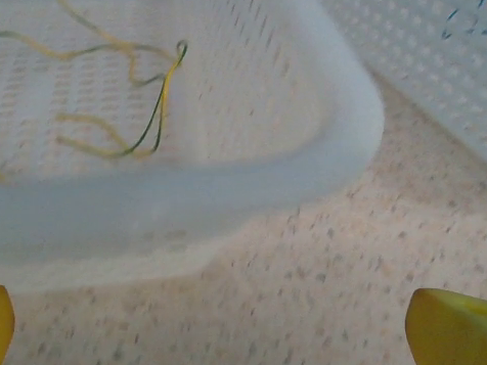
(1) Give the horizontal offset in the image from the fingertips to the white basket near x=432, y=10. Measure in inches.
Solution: Right by 4.7 inches.
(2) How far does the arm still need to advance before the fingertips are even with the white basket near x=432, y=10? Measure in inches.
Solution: 6.3 inches.
